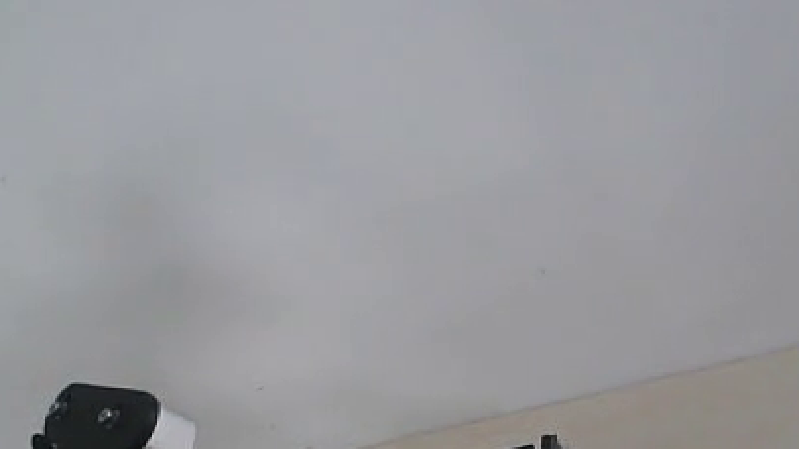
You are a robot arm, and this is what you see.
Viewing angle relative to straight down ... 75°
